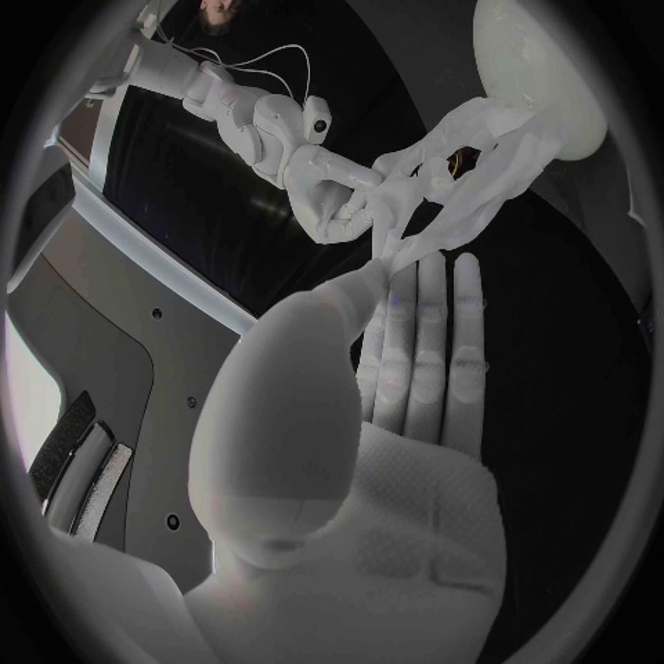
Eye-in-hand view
Q1. Estimate the camera's range to point x=219, y=354. Answer in a sentence.
A1. By my estimate, point x=219, y=354 is 1.24 meters from the camera.

Q2. Please tell me the depth of point x=173, y=314 as seen from the camera. Answer in a sentence.
A2. The image puts point x=173, y=314 at a depth of 1.03 meters.

Q3. Checking: how far is point x=216, y=338 from my camera right now? Answer in a sentence.
A3. The image puts point x=216, y=338 at a depth of 1.26 meters.

Q4. Depth reading at point x=206, y=318? Answer in a sentence.
A4. The camera depth at point x=206, y=318 is 1.24 meters.

Q5. Point x=208, y=299: less than 0.54 meters from camera? Reply YES or NO.
A5. NO

Q6. Find the distance between point x=194, y=327 and the camera. Answer in a sentence.
A6. The camera is separated from point x=194, y=327 by 1.14 meters.

Q7. Could you estimate how far point x=206, y=358 is from the camera? Answer in a sentence.
A7. The distance from the camera to point x=206, y=358 is 1.15 meters.

Q8. What's the distance between point x=173, y=314 and point x=208, y=299? Answer in a sentence.
A8. The actual distance between point x=173, y=314 and point x=208, y=299 is close to 0.31 meters.

